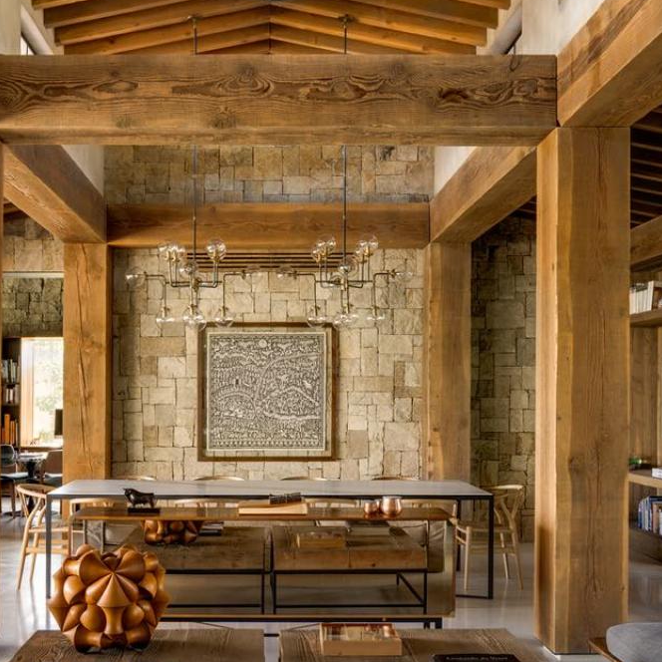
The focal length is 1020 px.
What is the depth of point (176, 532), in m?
5.918
